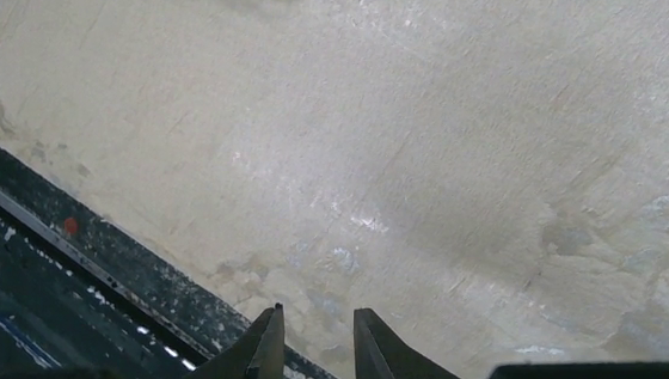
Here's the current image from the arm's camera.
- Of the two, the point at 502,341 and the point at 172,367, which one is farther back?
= point at 172,367
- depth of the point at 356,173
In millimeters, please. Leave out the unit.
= 214
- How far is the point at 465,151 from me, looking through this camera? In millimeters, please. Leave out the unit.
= 195
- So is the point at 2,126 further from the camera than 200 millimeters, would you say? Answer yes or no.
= yes
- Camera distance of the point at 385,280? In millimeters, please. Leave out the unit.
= 216
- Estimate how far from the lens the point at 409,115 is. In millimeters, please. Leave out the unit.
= 201
